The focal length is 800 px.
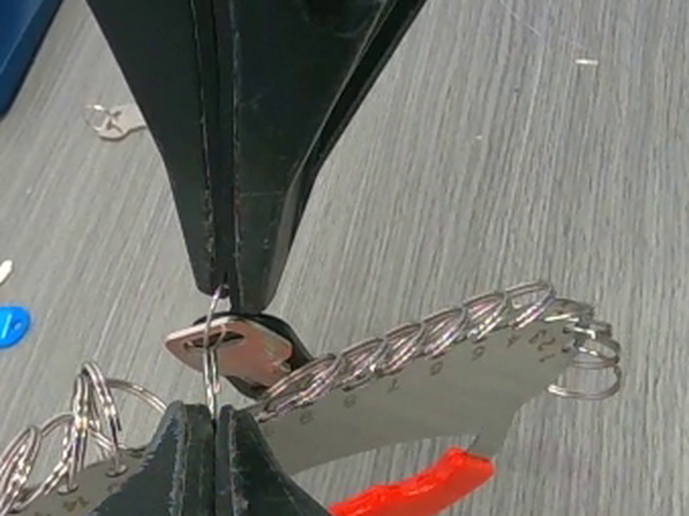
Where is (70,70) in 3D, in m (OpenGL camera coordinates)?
(-0.165, 0.113, -0.472)

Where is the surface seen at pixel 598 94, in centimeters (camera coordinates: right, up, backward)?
(10.0, 6.4, -34.1)

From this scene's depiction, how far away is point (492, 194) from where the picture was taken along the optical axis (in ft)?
1.071

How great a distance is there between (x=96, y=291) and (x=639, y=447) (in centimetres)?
23.5

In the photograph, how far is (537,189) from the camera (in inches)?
12.66

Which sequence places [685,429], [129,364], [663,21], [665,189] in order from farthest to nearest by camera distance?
[663,21]
[129,364]
[665,189]
[685,429]

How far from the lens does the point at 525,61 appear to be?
0.363 m

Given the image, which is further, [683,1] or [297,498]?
[683,1]

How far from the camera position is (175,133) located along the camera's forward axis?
0.114 m

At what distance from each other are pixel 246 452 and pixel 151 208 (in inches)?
11.11

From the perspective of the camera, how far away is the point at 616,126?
1.078ft

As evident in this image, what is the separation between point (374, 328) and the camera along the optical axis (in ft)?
1.002

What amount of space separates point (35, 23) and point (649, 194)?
38.0cm

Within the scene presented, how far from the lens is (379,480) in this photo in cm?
26.8

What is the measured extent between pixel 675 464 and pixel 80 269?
0.861 feet

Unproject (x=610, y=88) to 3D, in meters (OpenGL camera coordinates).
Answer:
(0.104, 0.067, -0.341)

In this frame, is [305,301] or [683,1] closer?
[305,301]

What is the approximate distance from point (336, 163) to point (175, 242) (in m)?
0.081

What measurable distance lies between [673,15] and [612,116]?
0.057m

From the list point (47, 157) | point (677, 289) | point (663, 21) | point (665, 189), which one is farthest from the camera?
point (47, 157)

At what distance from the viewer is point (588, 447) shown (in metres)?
0.258

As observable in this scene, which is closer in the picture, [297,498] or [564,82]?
[297,498]

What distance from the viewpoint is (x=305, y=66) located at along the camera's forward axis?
98mm
